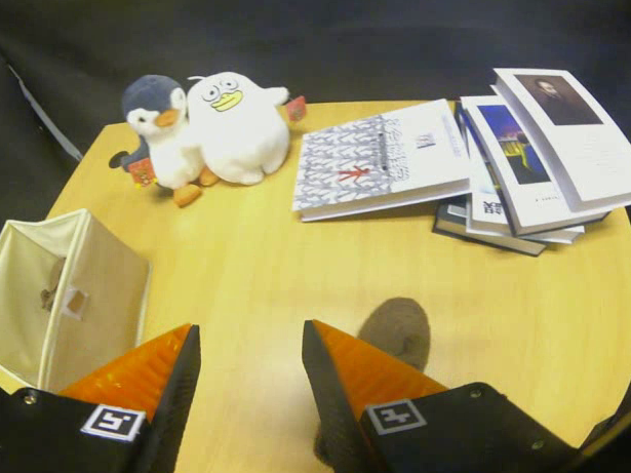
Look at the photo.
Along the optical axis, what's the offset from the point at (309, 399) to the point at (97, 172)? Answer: 28.4 cm
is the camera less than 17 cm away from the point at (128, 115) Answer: no
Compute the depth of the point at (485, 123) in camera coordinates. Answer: 39.8 cm
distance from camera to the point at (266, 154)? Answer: 50.4 cm
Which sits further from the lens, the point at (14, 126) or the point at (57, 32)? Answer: the point at (14, 126)
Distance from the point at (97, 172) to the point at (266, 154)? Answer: 44.7 cm
